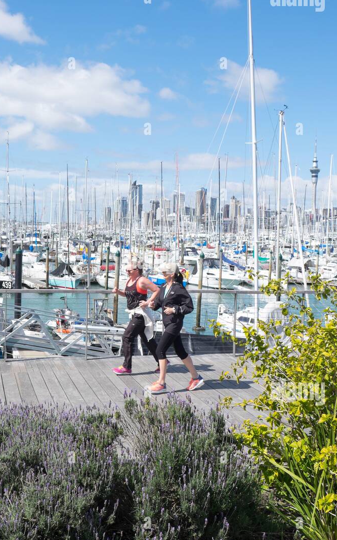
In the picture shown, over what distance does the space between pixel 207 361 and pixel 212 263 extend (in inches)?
1521

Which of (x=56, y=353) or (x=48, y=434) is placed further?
(x=56, y=353)

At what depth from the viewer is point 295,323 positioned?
3.96 m

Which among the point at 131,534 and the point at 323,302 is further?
the point at 323,302

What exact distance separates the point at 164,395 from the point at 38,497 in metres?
3.97

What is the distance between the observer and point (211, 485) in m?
3.16

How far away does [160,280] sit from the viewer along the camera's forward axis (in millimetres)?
40810

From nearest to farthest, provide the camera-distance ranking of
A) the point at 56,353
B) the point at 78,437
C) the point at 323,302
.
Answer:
the point at 78,437 < the point at 56,353 < the point at 323,302

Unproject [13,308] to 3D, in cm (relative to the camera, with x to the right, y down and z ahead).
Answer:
(-273, 68, 918)

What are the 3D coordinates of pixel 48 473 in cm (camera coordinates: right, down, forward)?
(-72, 123, 311)

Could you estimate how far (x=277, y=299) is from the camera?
11862 millimetres

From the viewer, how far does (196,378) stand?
722 centimetres

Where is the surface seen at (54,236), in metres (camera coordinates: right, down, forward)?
(-14.27, -4.24, 65.45)

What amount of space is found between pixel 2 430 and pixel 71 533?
132 centimetres

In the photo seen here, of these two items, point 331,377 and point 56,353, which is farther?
point 56,353

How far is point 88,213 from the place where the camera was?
63.6 metres

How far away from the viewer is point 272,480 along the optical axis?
362 centimetres

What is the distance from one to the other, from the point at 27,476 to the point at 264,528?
1.51 m

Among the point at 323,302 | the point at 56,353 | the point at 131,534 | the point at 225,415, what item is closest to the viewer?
the point at 131,534

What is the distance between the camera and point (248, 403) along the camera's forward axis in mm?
3674

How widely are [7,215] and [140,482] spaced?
140ft

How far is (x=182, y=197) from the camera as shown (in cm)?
5722

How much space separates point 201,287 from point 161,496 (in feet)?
102
